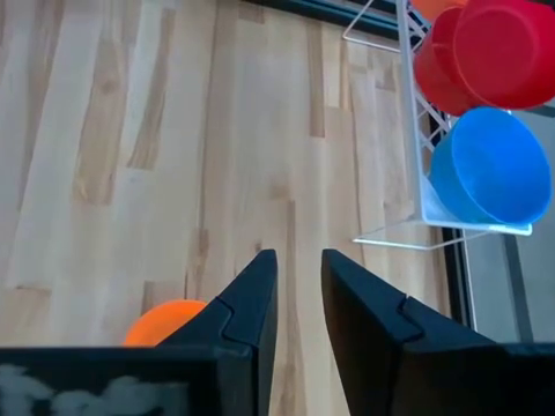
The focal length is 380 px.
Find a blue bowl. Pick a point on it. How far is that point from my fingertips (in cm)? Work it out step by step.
Where the fingertips would meet: at (309, 270), depth: about 10.9 cm
Blue bowl: at (490, 175), depth: about 39.8 cm
Ahead = object depth - fingertip depth = 39.8 - 10.9 = 28.9 cm
Right of the fingertips: about 22.2 cm
Down from the fingertips: about -5.2 cm
Straight-line distance = sqrt(ahead^2 + right^2 + down^2) = sqrt(28.9^2 + 22.2^2 + (-5.2)^2) = 36.8 cm
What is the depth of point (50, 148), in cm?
41.6
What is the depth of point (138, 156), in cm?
44.4
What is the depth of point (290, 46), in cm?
55.7
